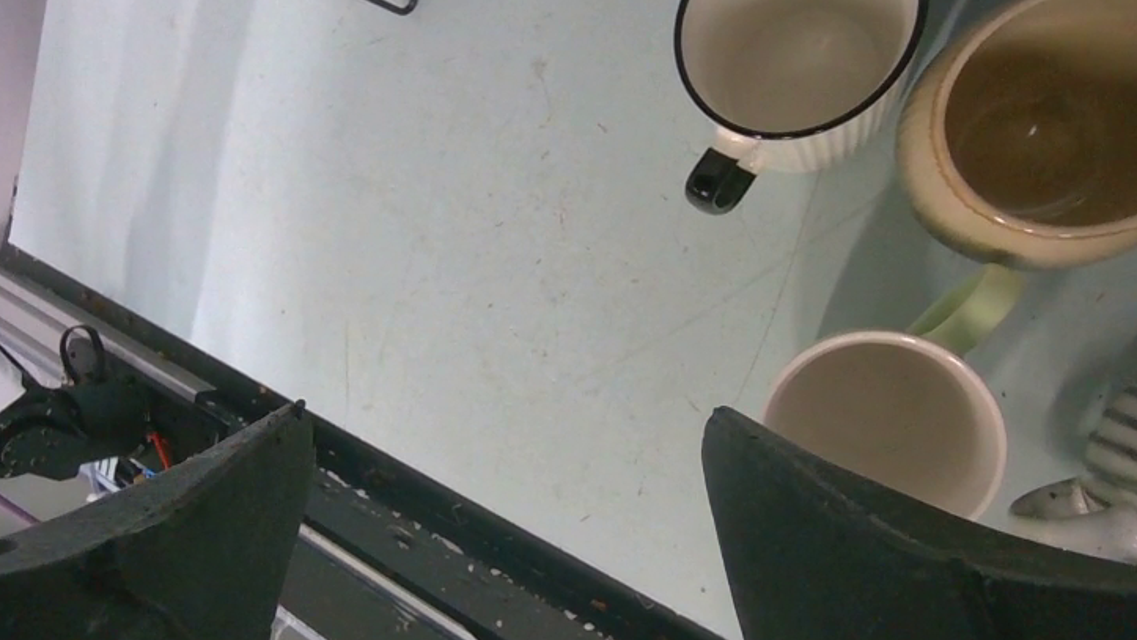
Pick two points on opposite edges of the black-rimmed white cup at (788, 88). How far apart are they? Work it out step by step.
Physical size ~ 7.7 cm
Edges: (684, 88), (900, 88)
Size in the image = 900 - 684 = 216 px
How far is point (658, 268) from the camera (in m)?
0.376
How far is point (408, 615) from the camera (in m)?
0.459
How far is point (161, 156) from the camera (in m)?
0.547
